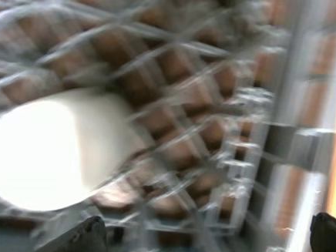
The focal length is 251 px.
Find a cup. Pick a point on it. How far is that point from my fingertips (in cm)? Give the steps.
Where the fingertips would meet: at (203, 227), depth ≈ 9.5 cm
Cup: at (49, 154), depth ≈ 12.5 cm
Forward = object depth - fingertip depth = 12.5 - 9.5 = 3.0 cm
Right of the fingertips ≈ -7.7 cm
Down from the fingertips ≈ -2.6 cm
Total distance = √(forward² + right² + down²) = √(3.0² + (-7.7)² + (-2.6)²) = 8.7 cm
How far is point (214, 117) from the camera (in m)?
0.245
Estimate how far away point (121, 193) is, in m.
0.238
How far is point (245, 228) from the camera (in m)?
0.256
